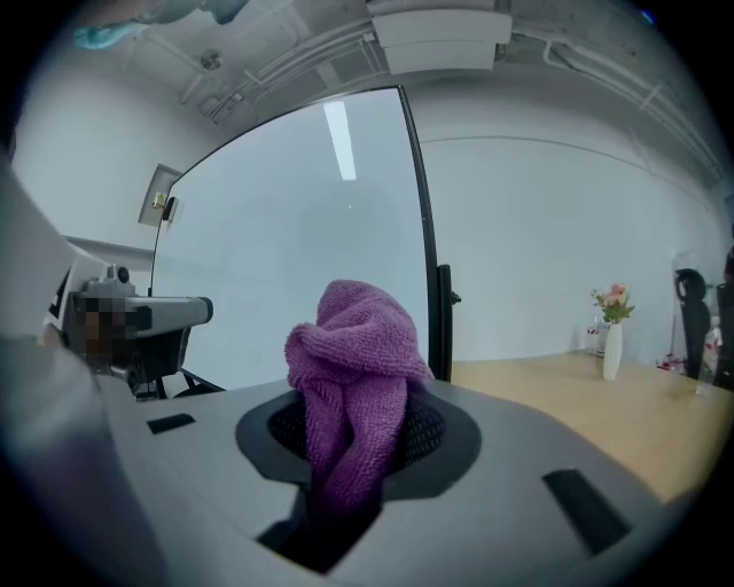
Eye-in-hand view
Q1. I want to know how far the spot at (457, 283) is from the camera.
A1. It's roughly 83.8 cm from the lens.

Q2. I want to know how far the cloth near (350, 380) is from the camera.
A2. It's roughly 6.4 cm from the lens.

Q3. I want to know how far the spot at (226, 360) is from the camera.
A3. It's roughly 38.4 cm from the lens.

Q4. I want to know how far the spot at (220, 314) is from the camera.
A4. It's roughly 39.9 cm from the lens.

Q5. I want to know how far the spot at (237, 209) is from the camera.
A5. It's roughly 41.2 cm from the lens.

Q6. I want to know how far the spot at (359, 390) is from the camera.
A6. It's roughly 6.3 cm from the lens.

